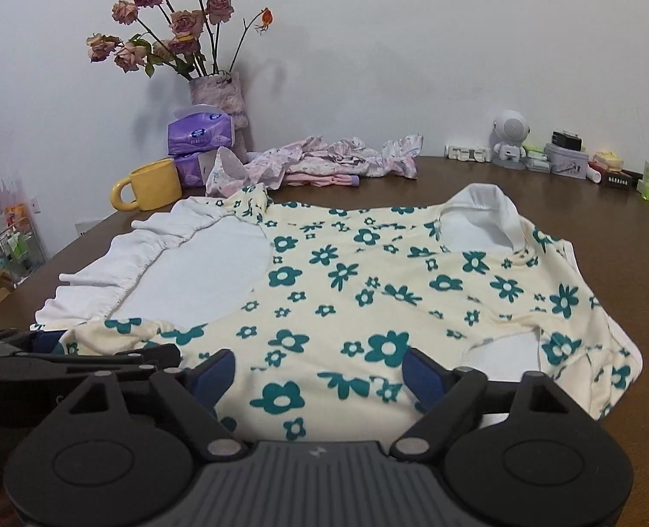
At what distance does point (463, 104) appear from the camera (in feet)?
2.093

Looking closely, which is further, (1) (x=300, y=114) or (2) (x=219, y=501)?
(1) (x=300, y=114)

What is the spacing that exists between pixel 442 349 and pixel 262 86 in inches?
29.98

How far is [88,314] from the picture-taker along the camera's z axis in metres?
0.252

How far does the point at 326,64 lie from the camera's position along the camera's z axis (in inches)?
25.96

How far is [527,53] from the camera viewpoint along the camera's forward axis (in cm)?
52.3

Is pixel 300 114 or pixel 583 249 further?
pixel 300 114

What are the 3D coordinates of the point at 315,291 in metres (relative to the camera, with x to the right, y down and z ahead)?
(-0.008, 0.023, 0.266)

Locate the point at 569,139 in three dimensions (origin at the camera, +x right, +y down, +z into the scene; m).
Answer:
(0.568, -0.293, 0.545)

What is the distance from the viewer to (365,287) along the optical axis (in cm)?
25.5

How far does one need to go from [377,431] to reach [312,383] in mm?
51

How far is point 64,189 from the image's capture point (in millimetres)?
1022

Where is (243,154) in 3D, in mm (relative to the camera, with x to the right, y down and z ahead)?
(-199, -269, 744)

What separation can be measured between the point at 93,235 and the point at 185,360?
43.7cm

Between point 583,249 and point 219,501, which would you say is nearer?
point 219,501

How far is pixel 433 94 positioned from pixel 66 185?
138.4 centimetres

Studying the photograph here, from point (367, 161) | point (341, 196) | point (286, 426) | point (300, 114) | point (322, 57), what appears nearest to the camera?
point (286, 426)

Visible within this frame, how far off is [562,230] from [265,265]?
37.7 cm

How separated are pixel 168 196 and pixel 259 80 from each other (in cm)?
39.4

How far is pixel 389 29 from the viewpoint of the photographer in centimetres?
58.5

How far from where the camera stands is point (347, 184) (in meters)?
0.520

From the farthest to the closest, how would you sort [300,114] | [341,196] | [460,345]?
[300,114] > [341,196] > [460,345]

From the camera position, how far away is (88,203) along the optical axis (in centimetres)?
102.6
